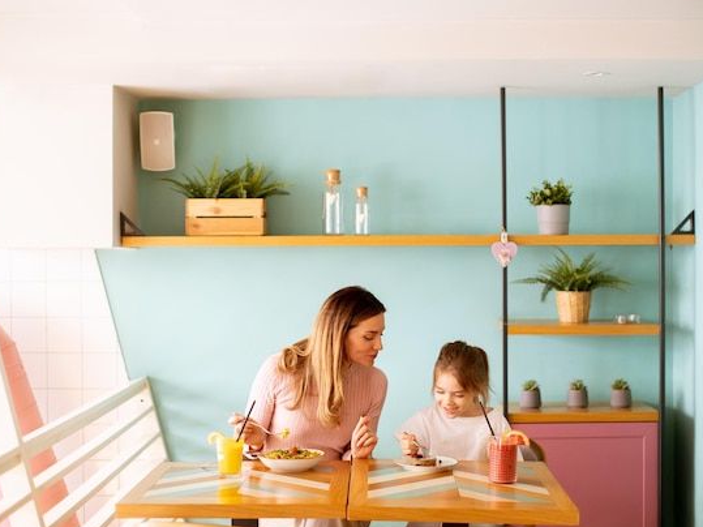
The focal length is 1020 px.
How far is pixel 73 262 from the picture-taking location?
4.46 metres

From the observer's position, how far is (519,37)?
11.9 feet

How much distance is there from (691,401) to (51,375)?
9.00 feet

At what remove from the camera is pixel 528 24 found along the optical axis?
3632mm

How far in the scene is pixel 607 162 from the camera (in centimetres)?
442

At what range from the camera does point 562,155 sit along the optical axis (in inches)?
174

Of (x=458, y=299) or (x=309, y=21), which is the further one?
(x=458, y=299)

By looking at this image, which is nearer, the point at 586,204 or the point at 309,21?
the point at 309,21

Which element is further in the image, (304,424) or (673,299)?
(673,299)

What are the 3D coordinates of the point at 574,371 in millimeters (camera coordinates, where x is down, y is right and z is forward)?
(469, 973, 4454)

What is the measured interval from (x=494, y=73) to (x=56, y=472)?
2.12m

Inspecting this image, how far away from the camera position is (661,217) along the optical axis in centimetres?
408

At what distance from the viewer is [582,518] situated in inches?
164

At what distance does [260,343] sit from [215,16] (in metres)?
1.51

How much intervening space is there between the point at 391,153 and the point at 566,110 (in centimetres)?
78

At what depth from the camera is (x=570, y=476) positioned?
412 centimetres

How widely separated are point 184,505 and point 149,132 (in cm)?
211

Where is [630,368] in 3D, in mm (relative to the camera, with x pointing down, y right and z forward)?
(458, 1216, 4451)

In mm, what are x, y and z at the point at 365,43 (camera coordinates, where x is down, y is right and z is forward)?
(-786, 51, 3649)

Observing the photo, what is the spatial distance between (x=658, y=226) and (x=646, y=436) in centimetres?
92

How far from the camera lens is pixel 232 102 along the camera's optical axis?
4428 millimetres
